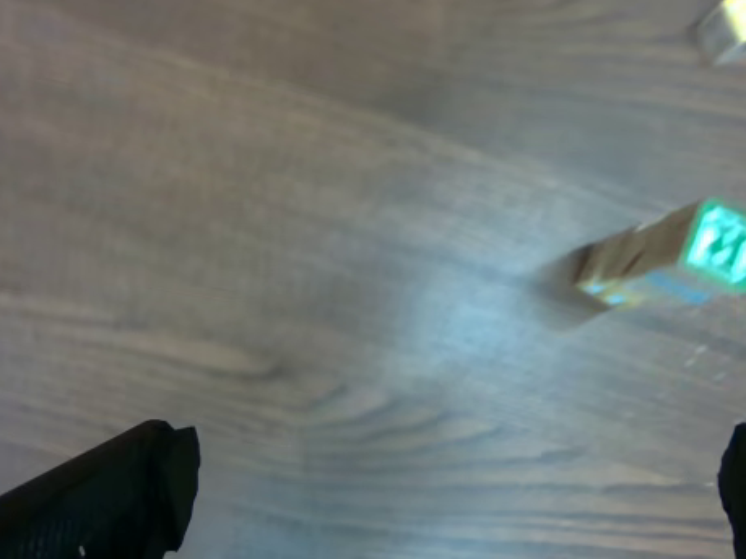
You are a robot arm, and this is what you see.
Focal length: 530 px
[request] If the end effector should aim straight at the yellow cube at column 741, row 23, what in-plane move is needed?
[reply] 7 inches right, 3 inches up.
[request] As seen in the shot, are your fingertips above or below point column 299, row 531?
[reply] Above.
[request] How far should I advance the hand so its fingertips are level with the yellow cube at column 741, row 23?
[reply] Roughly 11 inches.
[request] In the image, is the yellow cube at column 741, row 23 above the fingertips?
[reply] Yes.
